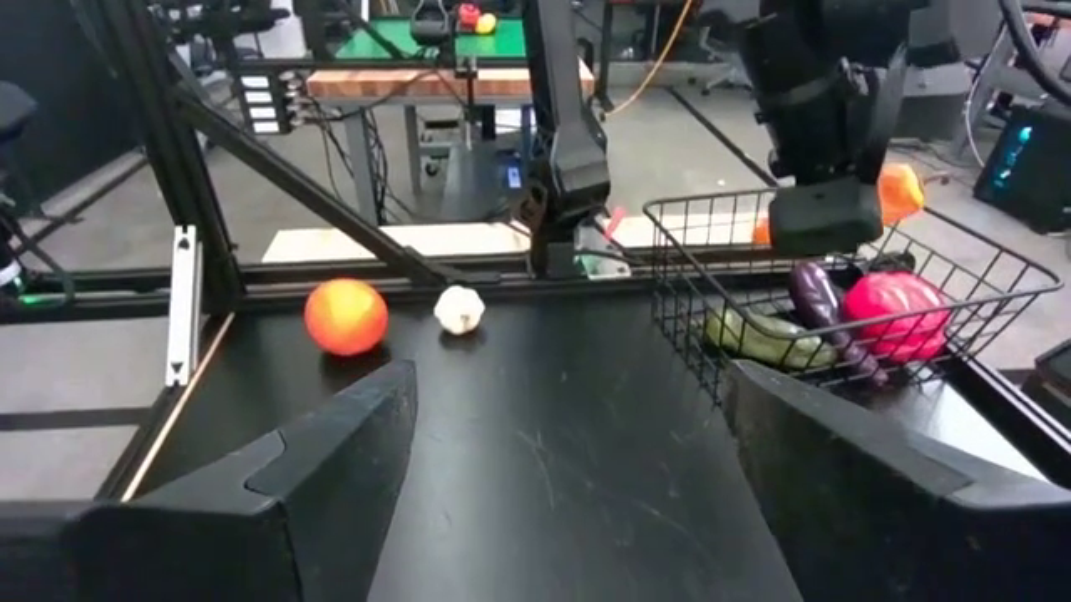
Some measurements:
(1) How wide is the orange tomato from the gripper's point of view? Report lengths in mm. Number only.
Solution: 73
(2) I'm wondering how far the eggplant located at (820, 301) is from the orange tomato located at (347, 315). Report lengths in mm. Number only.
Solution: 462
(3) If I'm looking through this camera, how far away is the orange tomato? Report lengths in mm. Number only.
Solution: 496
